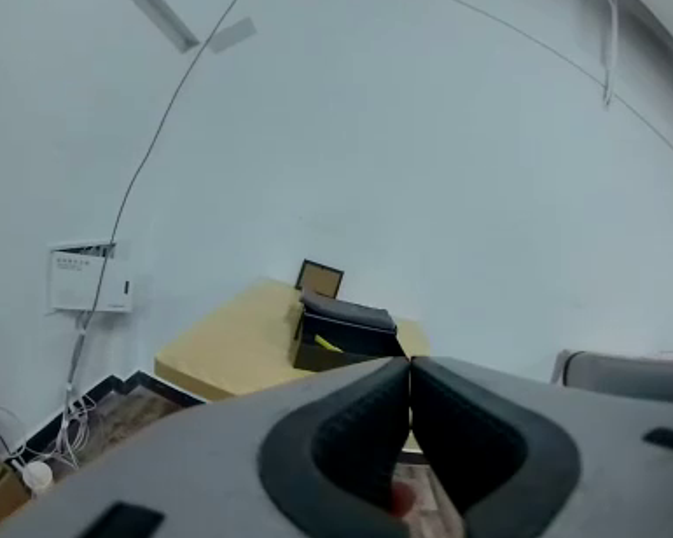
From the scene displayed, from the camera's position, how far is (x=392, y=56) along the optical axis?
802 millimetres

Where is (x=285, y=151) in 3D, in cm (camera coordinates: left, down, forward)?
(19.6, -41.6, 90.4)

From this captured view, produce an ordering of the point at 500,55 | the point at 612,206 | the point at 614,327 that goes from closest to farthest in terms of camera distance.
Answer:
the point at 500,55
the point at 612,206
the point at 614,327

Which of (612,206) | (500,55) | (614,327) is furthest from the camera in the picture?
(614,327)

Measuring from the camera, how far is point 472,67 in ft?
2.54

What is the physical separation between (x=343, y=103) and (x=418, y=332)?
87.3 centimetres

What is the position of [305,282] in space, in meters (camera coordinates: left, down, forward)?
(0.112, 0.047, 0.968)

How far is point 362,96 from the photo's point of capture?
84.4 cm

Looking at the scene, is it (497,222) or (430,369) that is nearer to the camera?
(430,369)

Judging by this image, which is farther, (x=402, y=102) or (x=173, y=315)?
(x=173, y=315)

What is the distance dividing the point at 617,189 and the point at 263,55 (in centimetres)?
177.7

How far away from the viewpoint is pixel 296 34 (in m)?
0.81

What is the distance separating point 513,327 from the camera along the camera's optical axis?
96.9 centimetres

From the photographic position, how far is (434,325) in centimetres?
98.6

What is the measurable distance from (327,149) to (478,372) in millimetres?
930

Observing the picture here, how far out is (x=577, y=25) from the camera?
638 millimetres

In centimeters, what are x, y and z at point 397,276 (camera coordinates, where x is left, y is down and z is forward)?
(-22.2, 3.2, 95.9)

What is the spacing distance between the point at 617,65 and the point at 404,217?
1.60 meters

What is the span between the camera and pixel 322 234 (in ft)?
3.12

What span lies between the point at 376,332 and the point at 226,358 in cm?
34.0

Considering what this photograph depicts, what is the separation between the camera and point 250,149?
0.91 m

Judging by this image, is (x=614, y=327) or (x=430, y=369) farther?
(x=614, y=327)

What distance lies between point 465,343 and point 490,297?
0.21 metres
